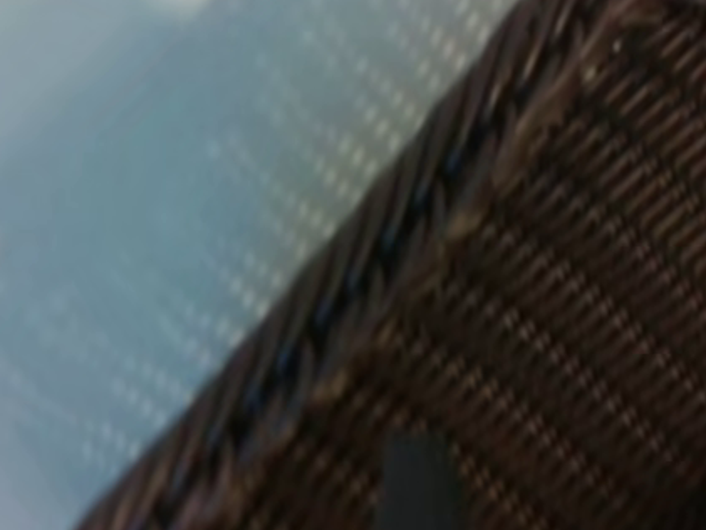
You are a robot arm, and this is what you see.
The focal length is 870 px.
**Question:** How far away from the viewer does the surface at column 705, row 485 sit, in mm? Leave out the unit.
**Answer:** 265

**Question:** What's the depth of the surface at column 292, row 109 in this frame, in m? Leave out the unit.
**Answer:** 0.231

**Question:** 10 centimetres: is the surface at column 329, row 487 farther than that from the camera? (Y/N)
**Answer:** Y.

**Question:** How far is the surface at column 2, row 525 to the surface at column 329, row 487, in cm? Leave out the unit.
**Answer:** 8.2

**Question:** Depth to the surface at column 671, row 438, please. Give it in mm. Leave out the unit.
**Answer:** 262

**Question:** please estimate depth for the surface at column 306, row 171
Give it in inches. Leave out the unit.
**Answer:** 9.2

